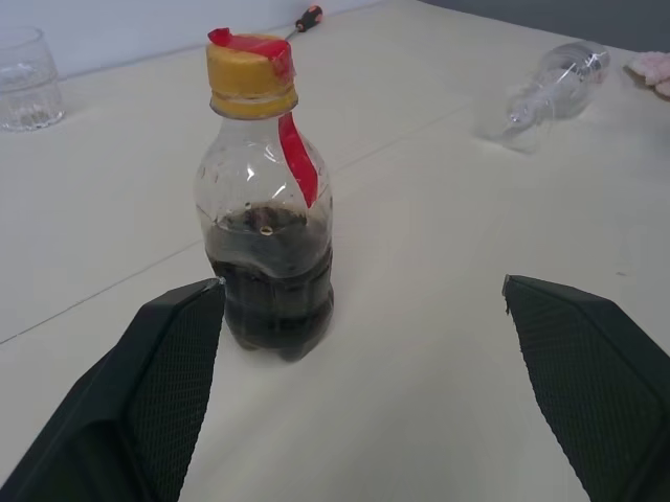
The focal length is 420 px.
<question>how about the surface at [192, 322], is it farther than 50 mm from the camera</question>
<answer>yes</answer>
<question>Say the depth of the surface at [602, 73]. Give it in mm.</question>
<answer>Estimated at 471 mm.</answer>
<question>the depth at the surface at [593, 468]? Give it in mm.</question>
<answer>Somewhere near 71 mm.</answer>
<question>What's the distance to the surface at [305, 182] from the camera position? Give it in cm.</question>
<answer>Depth: 17.0 cm.</answer>
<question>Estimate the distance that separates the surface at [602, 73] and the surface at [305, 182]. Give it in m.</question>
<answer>That's roughly 0.477 m.</answer>
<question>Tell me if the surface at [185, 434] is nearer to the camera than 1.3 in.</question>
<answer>no</answer>
